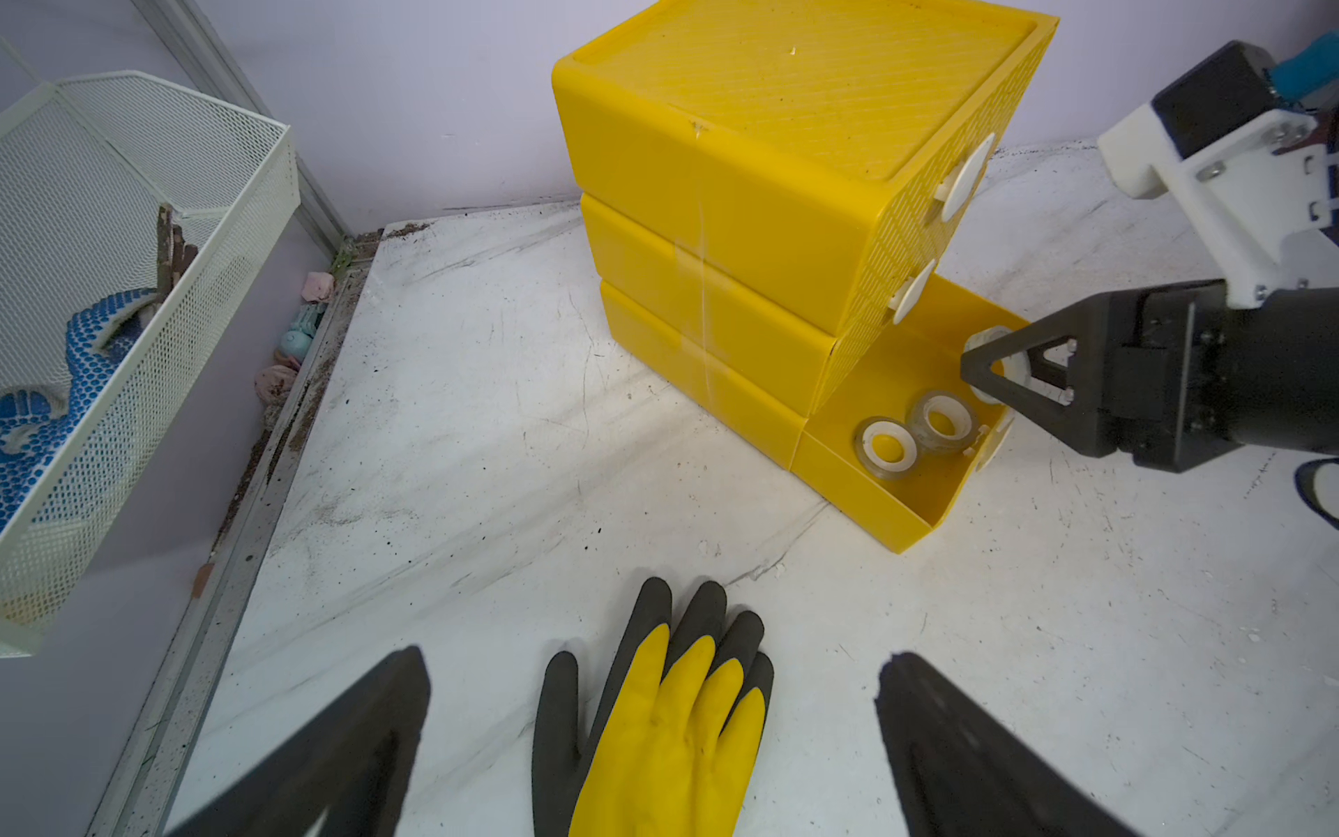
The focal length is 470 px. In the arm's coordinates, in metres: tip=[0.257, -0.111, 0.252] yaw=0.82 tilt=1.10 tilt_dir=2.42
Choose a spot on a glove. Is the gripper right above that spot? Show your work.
Glove: pixel (673, 739)
Going straight down, the gripper lands at: (684, 743)
Gap right in the image ≈ -0.007 m
Gap up in the image ≈ 0.002 m
Image right, in the arm's axes = (cos(yaw), sin(yaw)) = (cos(0.82), sin(0.82)) = (0.682, 0.731)
Image up, in the arm's axes = (-sin(yaw), cos(yaw)) = (-0.731, 0.682)
Move = gap right × image right + gap up × image up = -0.007 × (0.682, 0.731) + 0.002 × (-0.731, 0.682) = (-0.006, -0.004) m
Target = tip + move = (0.257, -0.111) + (-0.006, -0.004) = (0.251, -0.115) m
Length of the move = √((-0.006)² + (-0.004)²) = 0.007 m
Lined up (within 0.02 m)? 0.007 < 0.02, so yes
